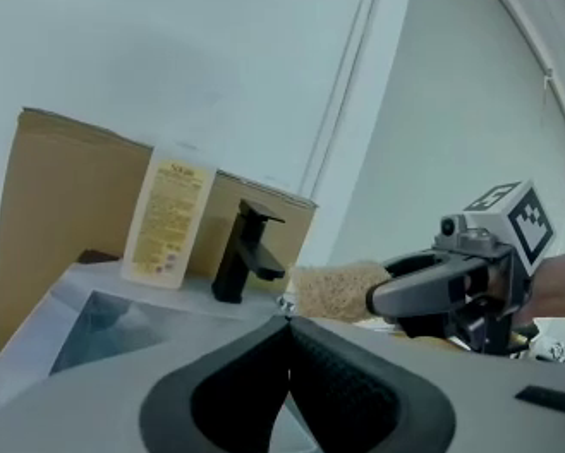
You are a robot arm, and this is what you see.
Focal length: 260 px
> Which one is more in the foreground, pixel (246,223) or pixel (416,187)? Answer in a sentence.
That would be pixel (246,223).
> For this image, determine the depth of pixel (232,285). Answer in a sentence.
It's roughly 0.431 m from the lens.
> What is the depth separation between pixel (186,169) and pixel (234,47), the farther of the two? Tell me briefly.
Just about 0.098 m.
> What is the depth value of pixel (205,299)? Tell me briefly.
0.418 m.
